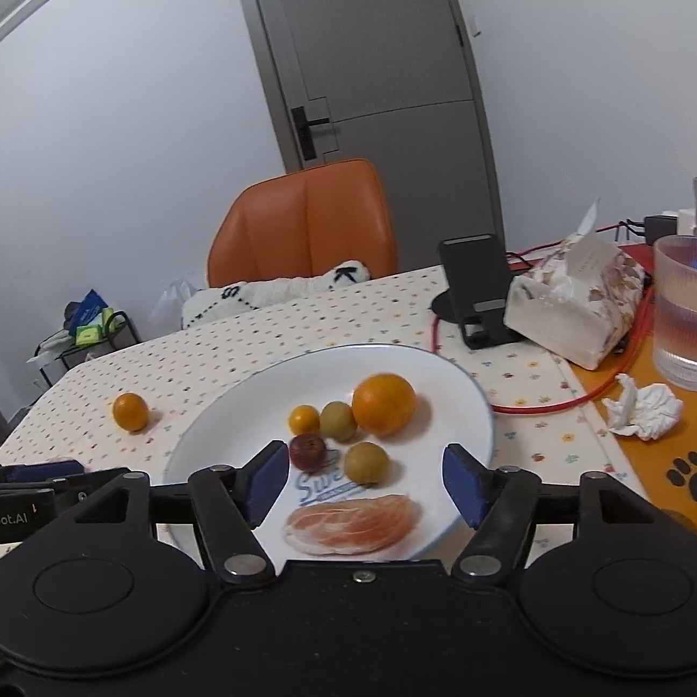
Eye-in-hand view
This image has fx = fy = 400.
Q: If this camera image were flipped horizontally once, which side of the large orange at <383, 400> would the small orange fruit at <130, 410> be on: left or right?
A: Right
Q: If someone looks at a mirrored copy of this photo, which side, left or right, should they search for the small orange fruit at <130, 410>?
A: Right
